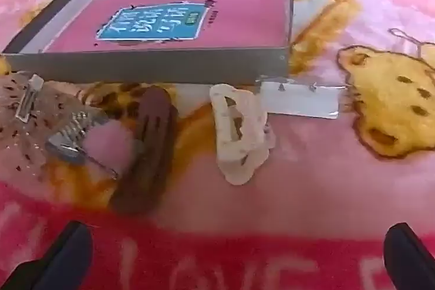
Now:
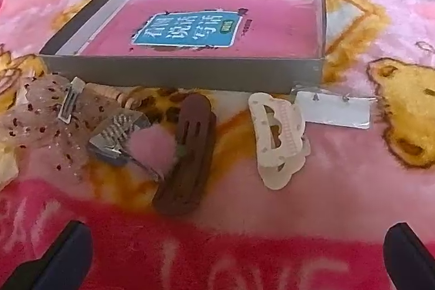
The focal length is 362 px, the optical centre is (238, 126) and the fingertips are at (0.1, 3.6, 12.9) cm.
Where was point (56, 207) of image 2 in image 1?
[15, 209]
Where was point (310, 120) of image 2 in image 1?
[275, 111]
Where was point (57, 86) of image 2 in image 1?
[16, 84]
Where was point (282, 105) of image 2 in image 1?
[244, 96]
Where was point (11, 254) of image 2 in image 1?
out of view
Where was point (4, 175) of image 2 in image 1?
out of view
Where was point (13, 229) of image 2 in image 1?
out of view
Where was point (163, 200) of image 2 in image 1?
[121, 199]
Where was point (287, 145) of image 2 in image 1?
[248, 138]
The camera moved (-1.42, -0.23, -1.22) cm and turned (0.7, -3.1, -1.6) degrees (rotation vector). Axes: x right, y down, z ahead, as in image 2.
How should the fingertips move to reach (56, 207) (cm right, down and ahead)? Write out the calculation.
Match in image 1: (15, 209)
Lens distortion: too large to triangulate
Depth by eye ≈ 23.6 cm
Right of the camera ≈ -13.4 cm
Down from the camera ≈ 5.9 cm
Offset = (right, down, depth) - fingertips = (-13.4, 5.9, 23.6) - (0.1, 3.6, 12.9) = (-13.5, 2.3, 10.7) cm
Between the fingers? no
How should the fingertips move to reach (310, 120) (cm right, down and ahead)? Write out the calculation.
Match in image 1: (275, 111)
Lens distortion: too large to triangulate
Depth by eye ≈ 29.2 cm
Right of the camera = (x - centre x) * depth / focal length = (310 - 238) * 29.2 / 362 = 5.8 cm
Down from the camera = (y - centre y) * depth / focal length = (120 - 126) * 29.2 / 362 = -0.5 cm
Offset = (right, down, depth) - fingertips = (5.8, -0.5, 29.2) - (0.1, 3.6, 12.9) = (5.7, -4.1, 16.3) cm
Between the fingers? no
